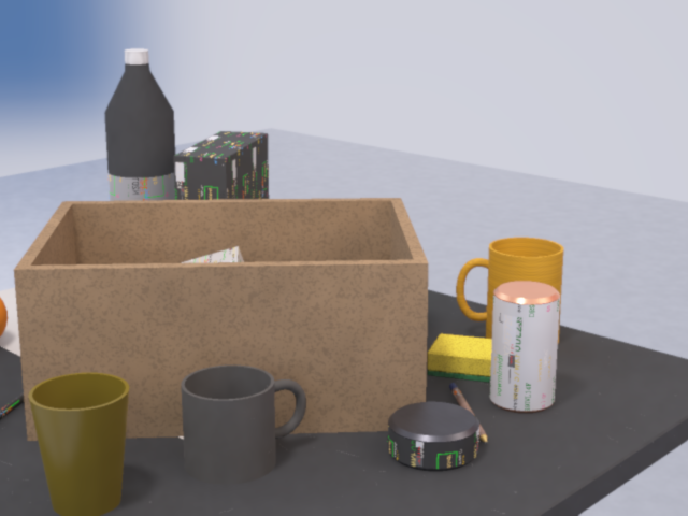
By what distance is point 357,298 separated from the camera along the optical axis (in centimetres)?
111.8

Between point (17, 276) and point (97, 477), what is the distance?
0.218 m

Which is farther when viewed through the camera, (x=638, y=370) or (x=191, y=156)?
(x=191, y=156)

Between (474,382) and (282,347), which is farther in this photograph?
(474,382)

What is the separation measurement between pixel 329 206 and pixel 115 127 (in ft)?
1.099

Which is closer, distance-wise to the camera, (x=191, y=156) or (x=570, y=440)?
(x=570, y=440)

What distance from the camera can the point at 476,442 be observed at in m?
1.091

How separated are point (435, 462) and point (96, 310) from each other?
34.2 centimetres

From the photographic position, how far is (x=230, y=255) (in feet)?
4.269

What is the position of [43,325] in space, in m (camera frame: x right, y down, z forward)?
(-0.277, 0.062, 1.109)

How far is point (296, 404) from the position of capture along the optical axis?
1.115m

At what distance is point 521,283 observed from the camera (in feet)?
3.975

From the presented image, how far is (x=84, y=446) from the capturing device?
3.186 feet

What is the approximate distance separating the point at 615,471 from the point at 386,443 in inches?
8.45

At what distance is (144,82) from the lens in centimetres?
151.2

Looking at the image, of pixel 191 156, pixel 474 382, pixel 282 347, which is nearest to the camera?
pixel 282 347

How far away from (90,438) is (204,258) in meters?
0.377

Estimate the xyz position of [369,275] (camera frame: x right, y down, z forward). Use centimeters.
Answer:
(2.4, 1.7, 111.3)

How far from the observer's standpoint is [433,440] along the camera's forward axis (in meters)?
1.065

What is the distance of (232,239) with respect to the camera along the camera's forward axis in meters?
1.352

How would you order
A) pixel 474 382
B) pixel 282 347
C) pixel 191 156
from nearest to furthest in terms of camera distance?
pixel 282 347, pixel 474 382, pixel 191 156

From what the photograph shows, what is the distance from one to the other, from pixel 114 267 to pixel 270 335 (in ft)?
0.516

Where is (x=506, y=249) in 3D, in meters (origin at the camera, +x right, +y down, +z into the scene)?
(0.193, -0.010, 1.410)
